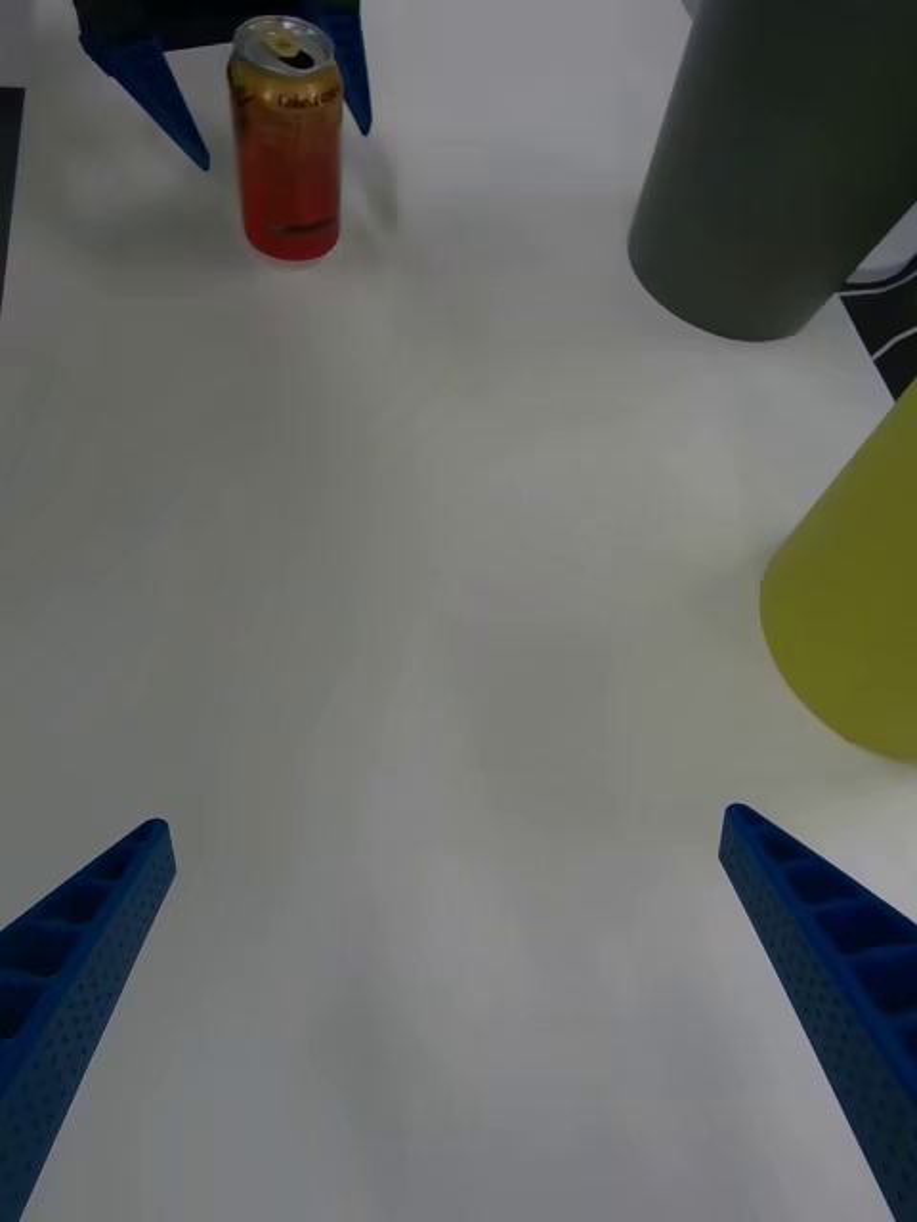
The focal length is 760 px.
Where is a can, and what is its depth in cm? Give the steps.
Location: (285, 90)
Edges: (235, 139), (339, 139)
Apparent size = 339 - 235 = 104 px
Real size ≈ 5.7 cm
Depth = focal length × real size / apparent size = 760 × 5.7 / 104 = 41.7 cm
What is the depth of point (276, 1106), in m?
0.28
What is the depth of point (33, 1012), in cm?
9.9
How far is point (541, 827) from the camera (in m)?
0.36
